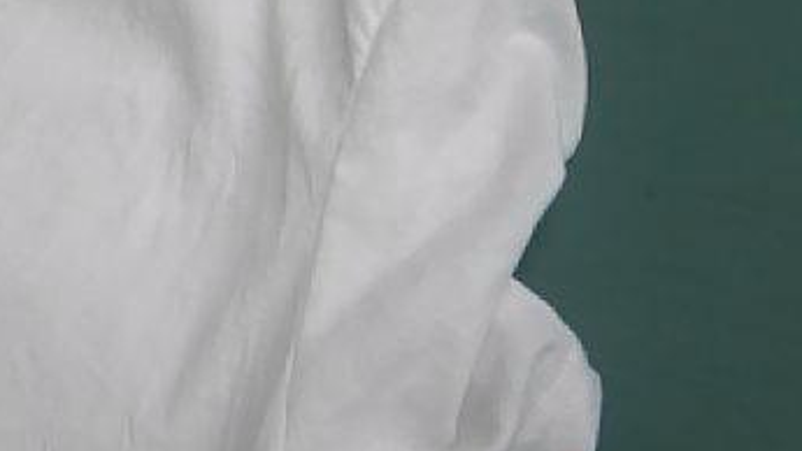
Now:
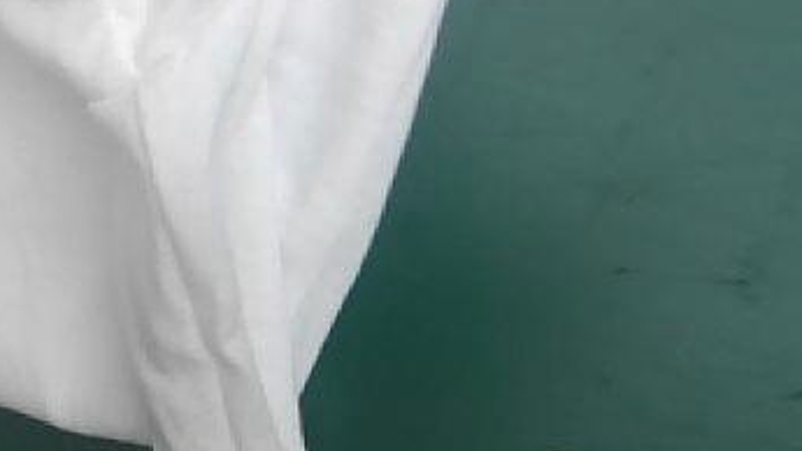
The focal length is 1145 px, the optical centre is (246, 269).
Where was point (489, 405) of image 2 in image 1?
out of view
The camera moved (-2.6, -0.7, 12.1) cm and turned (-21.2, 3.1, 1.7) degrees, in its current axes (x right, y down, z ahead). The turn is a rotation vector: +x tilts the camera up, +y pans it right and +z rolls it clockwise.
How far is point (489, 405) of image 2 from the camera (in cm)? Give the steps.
Match in image 1: out of view, so can't triangulate
Depth by eye ~ 20.2 cm
